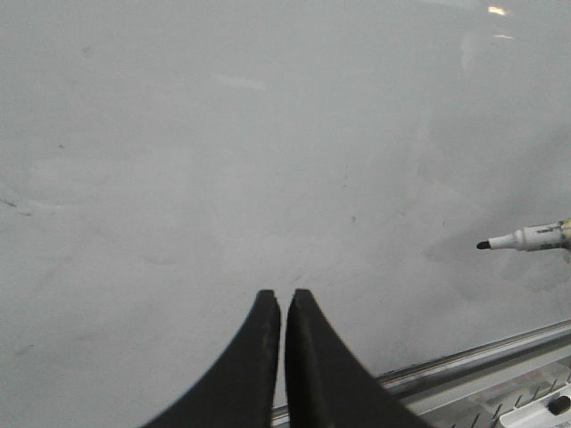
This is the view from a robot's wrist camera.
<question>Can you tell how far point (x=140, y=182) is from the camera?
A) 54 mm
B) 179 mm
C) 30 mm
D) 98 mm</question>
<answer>B) 179 mm</answer>
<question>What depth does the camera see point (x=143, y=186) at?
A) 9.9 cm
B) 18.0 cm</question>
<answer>B) 18.0 cm</answer>
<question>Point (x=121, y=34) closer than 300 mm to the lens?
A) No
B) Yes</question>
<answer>B) Yes</answer>
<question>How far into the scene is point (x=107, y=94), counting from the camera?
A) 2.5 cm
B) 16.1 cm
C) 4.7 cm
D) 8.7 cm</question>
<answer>B) 16.1 cm</answer>
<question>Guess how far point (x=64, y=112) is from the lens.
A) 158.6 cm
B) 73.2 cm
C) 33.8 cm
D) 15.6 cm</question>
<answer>D) 15.6 cm</answer>
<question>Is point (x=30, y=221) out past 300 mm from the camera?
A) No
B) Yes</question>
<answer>A) No</answer>
